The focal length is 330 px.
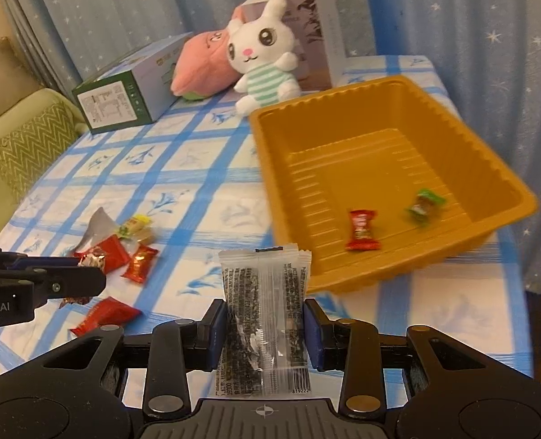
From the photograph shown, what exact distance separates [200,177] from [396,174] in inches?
10.19

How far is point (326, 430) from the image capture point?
0.164 feet

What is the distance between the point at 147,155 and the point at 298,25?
339 millimetres

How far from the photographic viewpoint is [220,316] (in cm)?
12.0

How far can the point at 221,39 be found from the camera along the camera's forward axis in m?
0.59

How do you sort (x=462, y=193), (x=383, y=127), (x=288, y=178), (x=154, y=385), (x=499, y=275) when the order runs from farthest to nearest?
(x=383, y=127), (x=288, y=178), (x=462, y=193), (x=499, y=275), (x=154, y=385)

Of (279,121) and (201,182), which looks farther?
(201,182)

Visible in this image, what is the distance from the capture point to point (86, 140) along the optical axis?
2.338ft

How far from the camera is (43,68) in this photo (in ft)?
4.16

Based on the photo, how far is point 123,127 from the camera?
678 mm

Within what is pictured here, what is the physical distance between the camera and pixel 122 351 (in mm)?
80

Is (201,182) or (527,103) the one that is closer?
(201,182)

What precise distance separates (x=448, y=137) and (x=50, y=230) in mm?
585

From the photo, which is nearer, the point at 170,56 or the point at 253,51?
the point at 253,51

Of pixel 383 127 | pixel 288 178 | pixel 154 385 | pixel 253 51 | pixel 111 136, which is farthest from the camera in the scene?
pixel 111 136

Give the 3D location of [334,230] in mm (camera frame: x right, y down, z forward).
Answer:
(64, 11, 330)

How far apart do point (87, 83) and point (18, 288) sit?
0.67 metres

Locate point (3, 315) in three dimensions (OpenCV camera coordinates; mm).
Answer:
(-112, 40, 105)

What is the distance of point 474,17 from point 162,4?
821 millimetres

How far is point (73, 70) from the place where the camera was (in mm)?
1269

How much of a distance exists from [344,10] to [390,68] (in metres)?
0.17

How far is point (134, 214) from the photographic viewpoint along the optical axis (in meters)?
0.44

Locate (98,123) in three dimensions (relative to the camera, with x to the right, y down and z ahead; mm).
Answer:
(-397, -226, 688)
